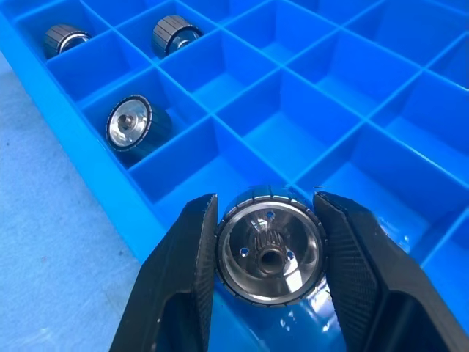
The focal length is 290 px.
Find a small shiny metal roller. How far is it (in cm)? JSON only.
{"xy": [173, 32], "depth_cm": 19.3}
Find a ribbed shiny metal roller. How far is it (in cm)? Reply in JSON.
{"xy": [271, 236], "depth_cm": 8.2}
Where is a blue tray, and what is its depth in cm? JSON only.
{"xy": [383, 113], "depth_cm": 15.2}
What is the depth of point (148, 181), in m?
0.149
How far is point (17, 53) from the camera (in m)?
0.169
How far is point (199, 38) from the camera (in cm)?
18.2
